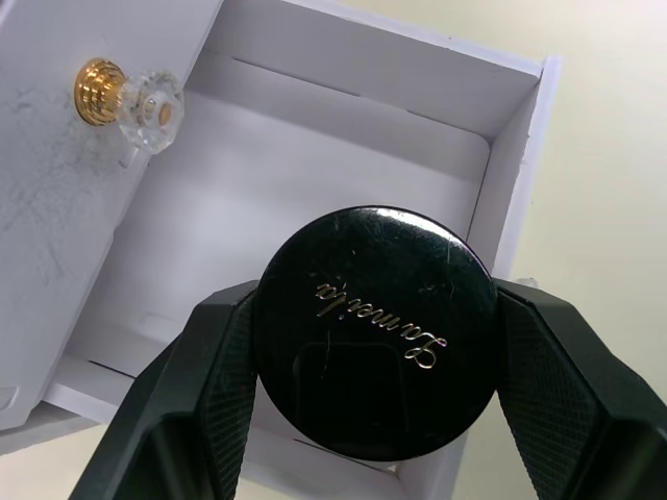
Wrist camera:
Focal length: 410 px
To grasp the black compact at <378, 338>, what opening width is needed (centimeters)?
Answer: 4.7 cm
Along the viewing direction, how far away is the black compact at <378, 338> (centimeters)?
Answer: 7.6 cm
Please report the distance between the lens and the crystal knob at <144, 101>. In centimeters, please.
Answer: 8.5 cm
